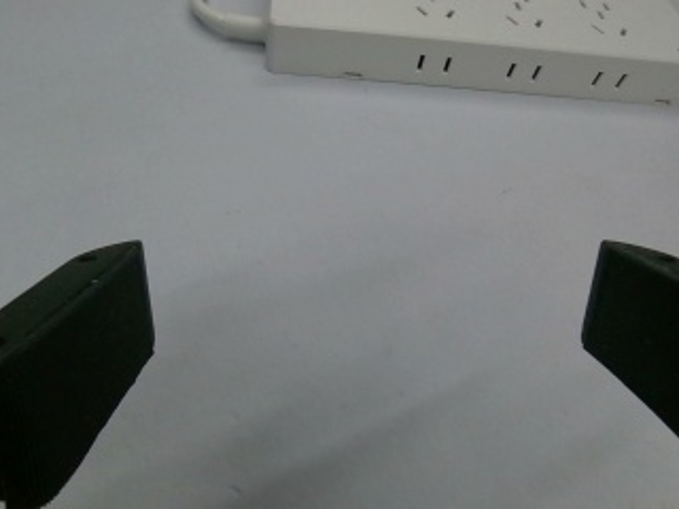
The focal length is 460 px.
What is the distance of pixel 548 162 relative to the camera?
7.98 inches

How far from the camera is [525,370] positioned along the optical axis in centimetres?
14.7

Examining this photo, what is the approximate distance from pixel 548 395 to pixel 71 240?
164 mm

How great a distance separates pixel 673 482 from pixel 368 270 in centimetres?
11.0

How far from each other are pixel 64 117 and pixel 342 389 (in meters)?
0.154

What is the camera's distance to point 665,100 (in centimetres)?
23.3

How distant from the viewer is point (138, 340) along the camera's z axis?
86mm

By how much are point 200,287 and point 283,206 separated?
43 millimetres

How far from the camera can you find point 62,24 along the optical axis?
0.712 feet

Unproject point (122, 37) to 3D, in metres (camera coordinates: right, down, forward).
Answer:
(-0.103, -0.103, 0.217)

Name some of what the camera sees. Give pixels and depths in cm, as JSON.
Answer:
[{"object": "power strip", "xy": [493, 49], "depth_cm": 20.9}]

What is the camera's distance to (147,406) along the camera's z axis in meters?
0.128

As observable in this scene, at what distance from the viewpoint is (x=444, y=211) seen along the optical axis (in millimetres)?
180

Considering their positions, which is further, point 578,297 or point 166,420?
point 578,297

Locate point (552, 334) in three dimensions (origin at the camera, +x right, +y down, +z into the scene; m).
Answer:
(0.072, 0.027, 0.156)

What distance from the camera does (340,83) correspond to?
21.6 cm

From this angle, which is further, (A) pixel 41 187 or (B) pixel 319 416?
(A) pixel 41 187

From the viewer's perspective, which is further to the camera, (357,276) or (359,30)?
(359,30)
